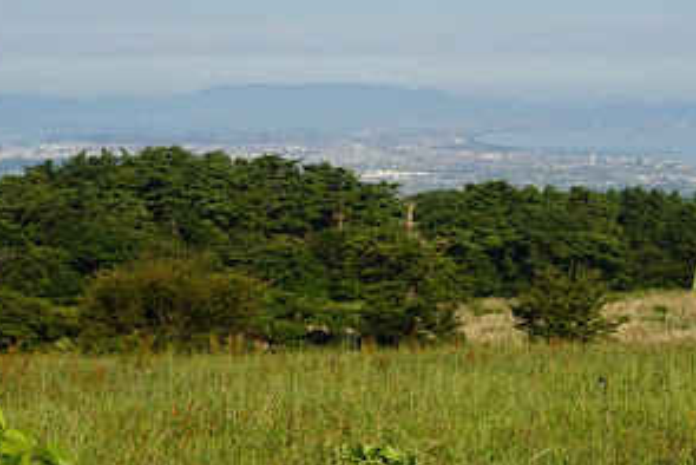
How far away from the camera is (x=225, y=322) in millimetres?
23477

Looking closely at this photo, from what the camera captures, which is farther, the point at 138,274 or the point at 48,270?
the point at 48,270

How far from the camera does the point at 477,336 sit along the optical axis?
29.7 metres

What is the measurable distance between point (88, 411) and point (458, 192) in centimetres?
3530

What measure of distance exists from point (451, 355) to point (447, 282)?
10600 millimetres

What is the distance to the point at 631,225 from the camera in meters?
41.0

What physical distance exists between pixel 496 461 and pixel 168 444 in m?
2.51

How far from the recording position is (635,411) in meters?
9.68

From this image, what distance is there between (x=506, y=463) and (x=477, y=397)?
113 inches

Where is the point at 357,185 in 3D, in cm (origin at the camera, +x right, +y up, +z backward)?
(35, 168, -4360)

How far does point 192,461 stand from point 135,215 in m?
32.2

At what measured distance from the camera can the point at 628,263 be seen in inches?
1530

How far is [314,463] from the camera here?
8041mm

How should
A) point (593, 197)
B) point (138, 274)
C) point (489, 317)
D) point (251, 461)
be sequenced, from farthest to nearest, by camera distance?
point (593, 197), point (489, 317), point (138, 274), point (251, 461)

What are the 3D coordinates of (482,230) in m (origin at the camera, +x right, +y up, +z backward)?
(4.43, 0.07, -40.28)

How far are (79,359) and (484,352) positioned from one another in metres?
5.47

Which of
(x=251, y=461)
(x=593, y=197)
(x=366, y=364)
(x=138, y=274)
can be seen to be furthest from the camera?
(x=593, y=197)

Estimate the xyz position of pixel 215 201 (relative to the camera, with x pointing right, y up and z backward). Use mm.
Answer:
(-4321, 1042, -41362)

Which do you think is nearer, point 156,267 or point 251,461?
point 251,461

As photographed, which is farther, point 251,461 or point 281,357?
point 281,357

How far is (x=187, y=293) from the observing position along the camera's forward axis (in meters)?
23.4

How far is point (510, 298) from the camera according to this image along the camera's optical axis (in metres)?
37.7

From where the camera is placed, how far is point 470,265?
131 feet
